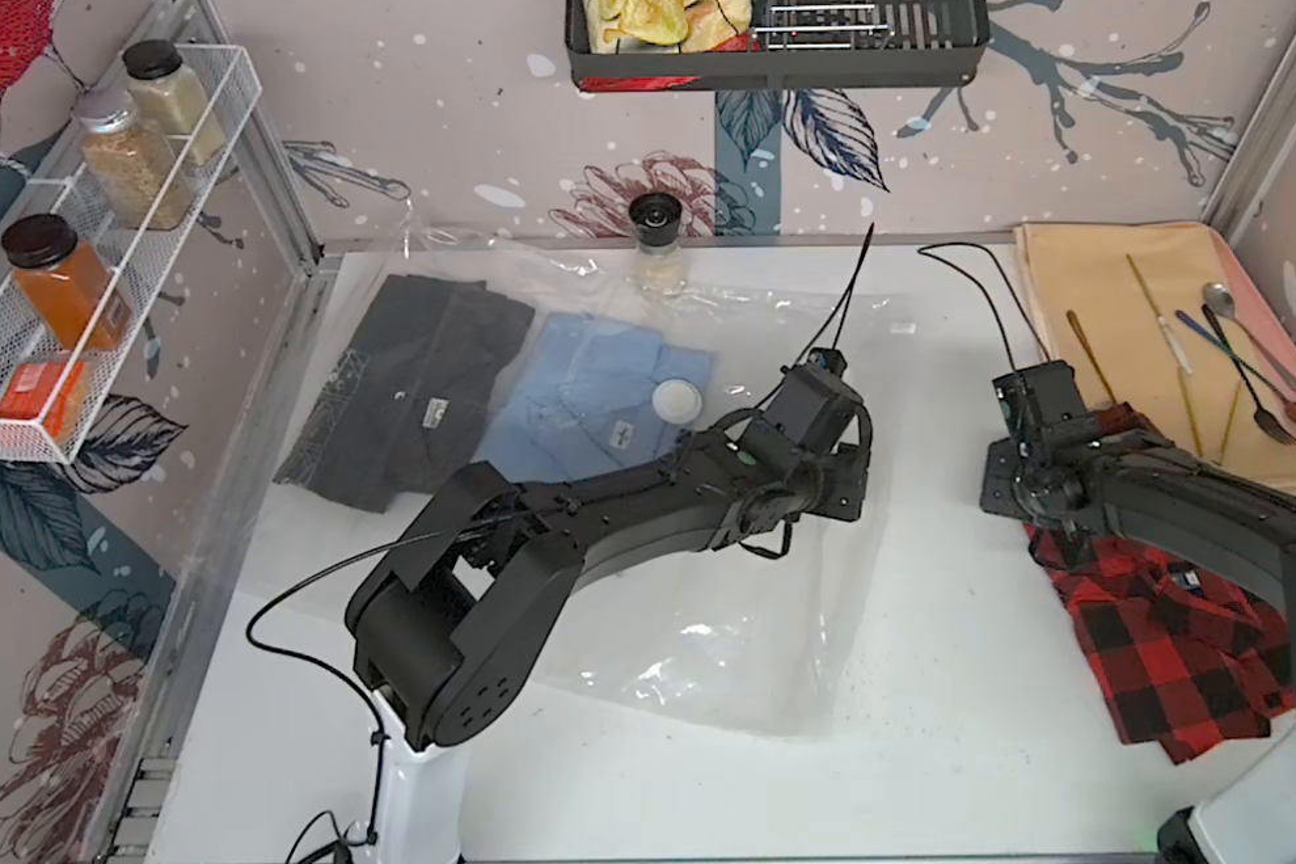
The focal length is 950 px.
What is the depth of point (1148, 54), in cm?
111.5
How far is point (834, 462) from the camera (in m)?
0.84
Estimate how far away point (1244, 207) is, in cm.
121.3
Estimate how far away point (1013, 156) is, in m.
1.23
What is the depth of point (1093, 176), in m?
1.24
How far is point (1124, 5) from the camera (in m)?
1.07
